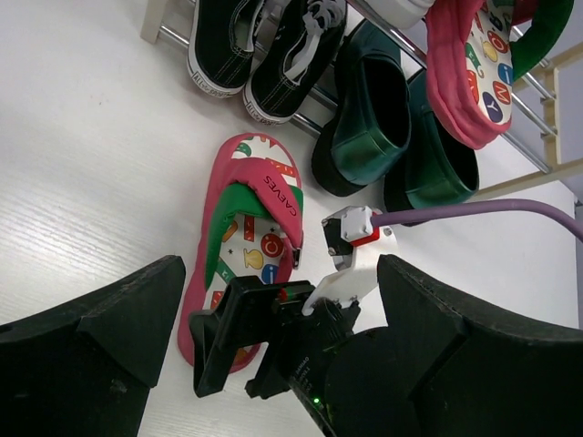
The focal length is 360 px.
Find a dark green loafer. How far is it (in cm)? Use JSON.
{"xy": [363, 141], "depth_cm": 36.7}
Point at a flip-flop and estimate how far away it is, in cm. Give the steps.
Pixel: (251, 236)
Opposite edges: (199, 243), (296, 264)
Span in pixels = √((296 - 199)² + (264 - 243)²) = 99 px
True span ≈ 10.3 cm
Distance from the camera = focal length · true span / span in pixels = 360 · 10.3 / 99 = 37.5 cm
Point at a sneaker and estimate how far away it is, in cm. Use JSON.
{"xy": [312, 25], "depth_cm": 36.6}
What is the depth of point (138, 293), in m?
0.11
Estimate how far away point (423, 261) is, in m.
0.54
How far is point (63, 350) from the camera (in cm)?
7.3
